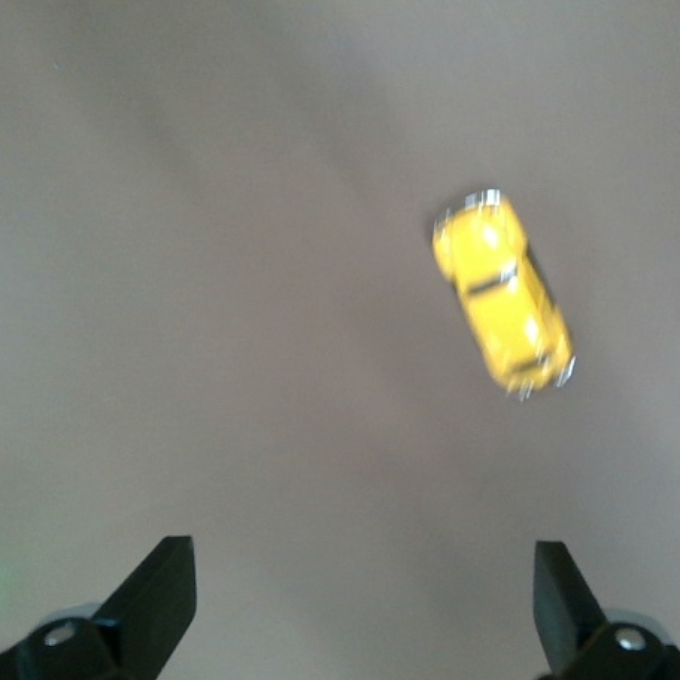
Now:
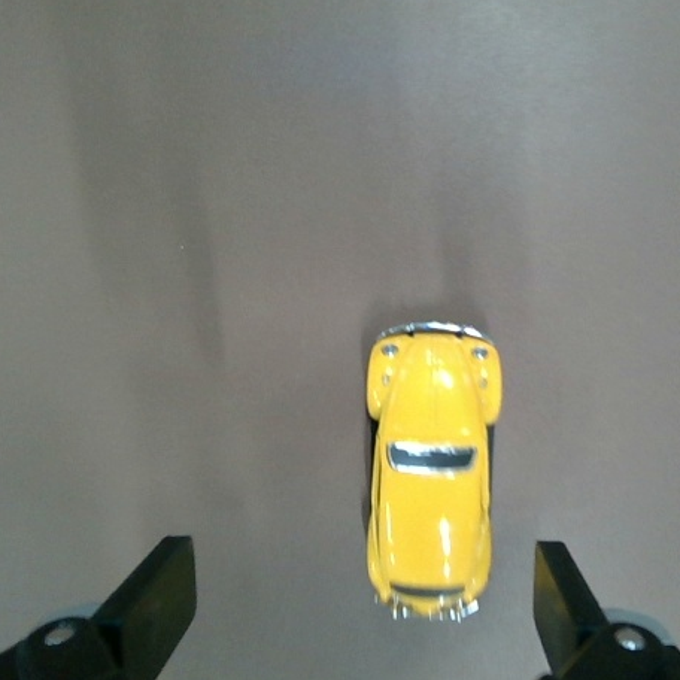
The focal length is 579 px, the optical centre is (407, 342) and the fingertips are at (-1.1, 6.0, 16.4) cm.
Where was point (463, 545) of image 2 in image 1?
[541, 328]
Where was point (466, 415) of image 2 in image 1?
[510, 251]
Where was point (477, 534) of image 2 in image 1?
[548, 319]
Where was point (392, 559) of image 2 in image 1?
[507, 354]
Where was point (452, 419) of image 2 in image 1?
[497, 258]
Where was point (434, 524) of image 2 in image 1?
[518, 323]
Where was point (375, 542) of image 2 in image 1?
[492, 353]
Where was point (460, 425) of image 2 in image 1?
[508, 257]
